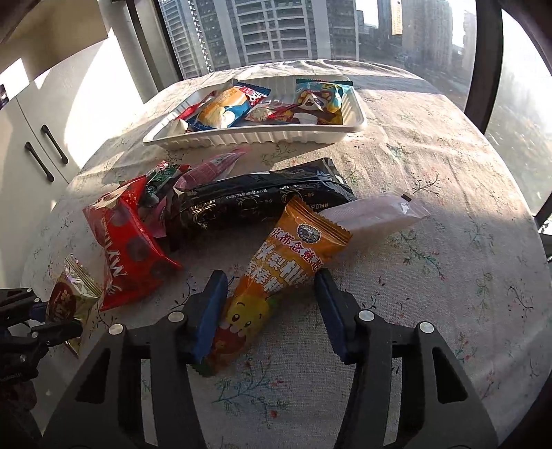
Comparing the point at [278, 262] with the point at [401, 192], the object at greater depth is the point at [401, 192].
A straight line from the point at [401, 192] to the point at [232, 239] would be 15 centimetres long.
From where the picture was taken, the point at [186, 131] is about 24 centimetres away.
The distance of the point at [186, 131] from the point at [170, 68] is about 64 centimetres.
The point at [379, 122] is at a depth of 23 centimetres.
The point at [170, 68] appears at a camera distance of 59 centimetres.
In camera coordinates, the point at [143, 128] has a depth of 37 centimetres.
The real-world distance between the point at [379, 122] and the point at [143, 128] is approximately 44 centimetres.
